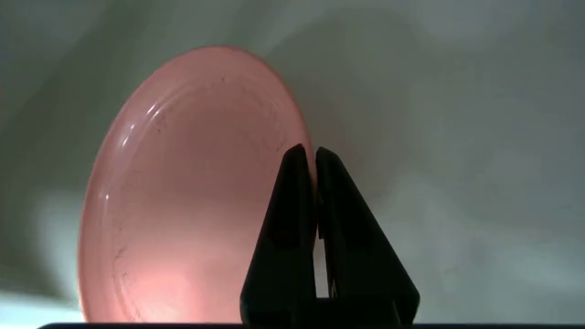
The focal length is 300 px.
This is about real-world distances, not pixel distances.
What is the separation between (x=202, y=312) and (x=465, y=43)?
0.680 ft

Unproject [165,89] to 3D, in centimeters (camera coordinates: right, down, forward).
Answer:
(-7.2, -4.5, 17.1)

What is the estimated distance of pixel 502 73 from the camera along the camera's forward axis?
15.0cm

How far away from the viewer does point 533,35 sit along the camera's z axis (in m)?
0.154

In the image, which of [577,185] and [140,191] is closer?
[577,185]

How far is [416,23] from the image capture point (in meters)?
0.194

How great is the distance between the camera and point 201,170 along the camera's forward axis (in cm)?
16.7

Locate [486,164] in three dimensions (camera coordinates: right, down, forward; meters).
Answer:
(0.088, 0.000, 0.131)

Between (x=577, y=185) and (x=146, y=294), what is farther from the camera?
(x=146, y=294)

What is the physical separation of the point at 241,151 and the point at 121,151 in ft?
0.281

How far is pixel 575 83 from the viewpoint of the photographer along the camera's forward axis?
0.133 meters

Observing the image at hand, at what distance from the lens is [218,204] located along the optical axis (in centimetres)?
16.1

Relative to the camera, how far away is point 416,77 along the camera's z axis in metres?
0.172

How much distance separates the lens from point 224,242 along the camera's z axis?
156mm

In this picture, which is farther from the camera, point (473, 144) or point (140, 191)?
point (140, 191)

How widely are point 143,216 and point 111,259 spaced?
31mm

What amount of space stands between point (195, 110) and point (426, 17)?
16.1 cm

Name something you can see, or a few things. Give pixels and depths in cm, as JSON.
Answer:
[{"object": "pink plate", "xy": [192, 183], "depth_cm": 16.9}]
